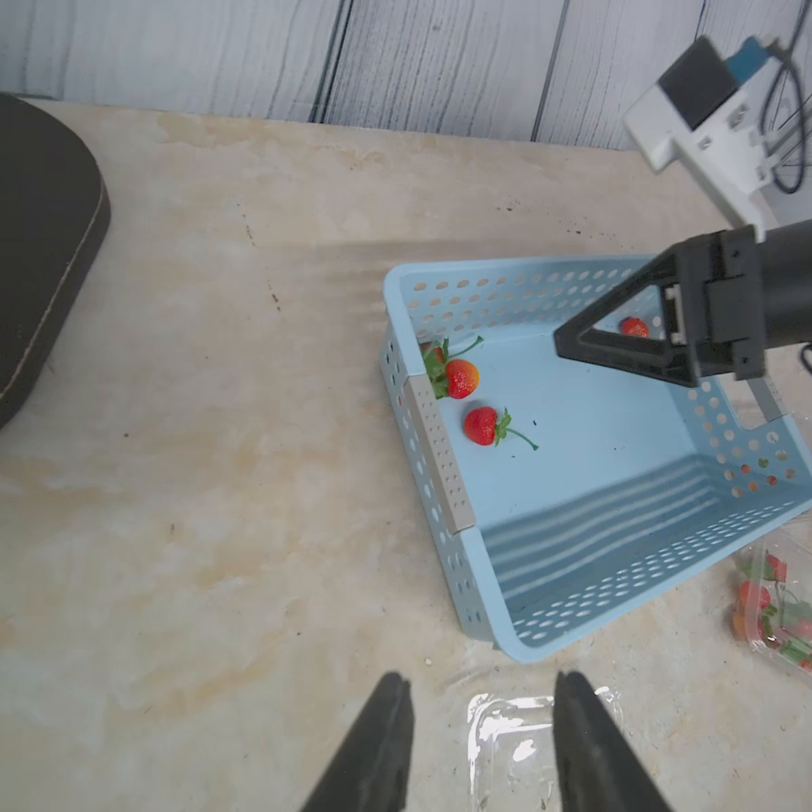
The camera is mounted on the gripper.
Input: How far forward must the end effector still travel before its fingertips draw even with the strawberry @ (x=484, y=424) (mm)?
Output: Still 216 millimeters.
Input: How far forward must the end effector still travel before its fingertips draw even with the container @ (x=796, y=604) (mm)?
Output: Still 209 millimeters.
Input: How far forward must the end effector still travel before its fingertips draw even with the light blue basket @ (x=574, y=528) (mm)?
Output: Still 201 millimeters.
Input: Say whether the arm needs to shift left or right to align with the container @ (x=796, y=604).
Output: My answer: right.
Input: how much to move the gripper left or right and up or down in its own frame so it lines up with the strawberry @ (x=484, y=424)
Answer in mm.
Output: Aligning the claw with the strawberry @ (x=484, y=424) in the tool frame takes 14 millimeters to the right and 56 millimeters down.
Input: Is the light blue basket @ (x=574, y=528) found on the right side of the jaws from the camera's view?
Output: Yes
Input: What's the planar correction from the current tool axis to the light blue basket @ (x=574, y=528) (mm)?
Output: The gripper should go 81 millimeters to the right and 128 millimeters down.
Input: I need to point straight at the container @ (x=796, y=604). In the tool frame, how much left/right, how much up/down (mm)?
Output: The in-plane displacement from the gripper axis to the container @ (x=796, y=604) amounts to 274 millimeters to the right and 209 millimeters down.
